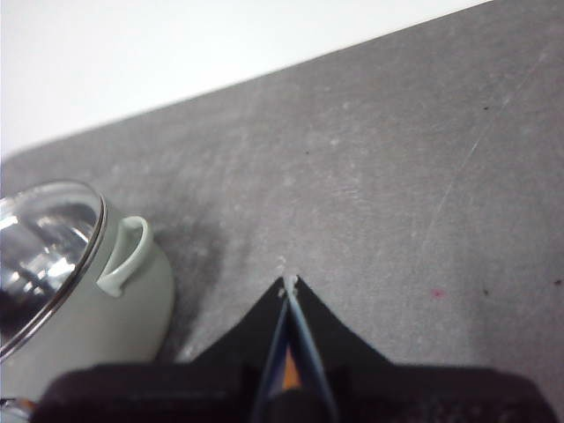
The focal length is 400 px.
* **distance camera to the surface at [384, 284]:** 36 cm
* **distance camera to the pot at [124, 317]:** 34 cm
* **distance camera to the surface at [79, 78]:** 81 cm
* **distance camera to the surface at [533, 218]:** 35 cm
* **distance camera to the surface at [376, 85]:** 59 cm
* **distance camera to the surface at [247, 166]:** 57 cm
